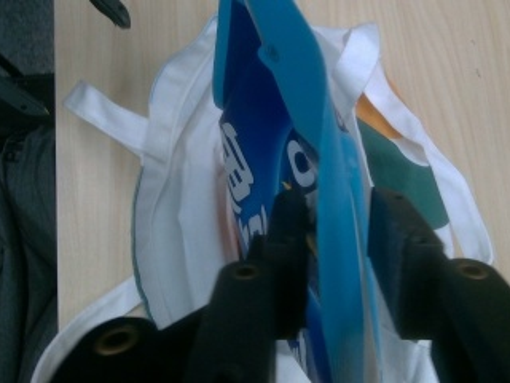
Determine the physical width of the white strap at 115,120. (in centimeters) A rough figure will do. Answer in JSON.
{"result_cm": 2}
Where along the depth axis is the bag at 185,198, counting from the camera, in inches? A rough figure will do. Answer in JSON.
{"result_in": 10}
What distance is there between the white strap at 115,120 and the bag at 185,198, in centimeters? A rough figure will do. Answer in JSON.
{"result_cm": 7}
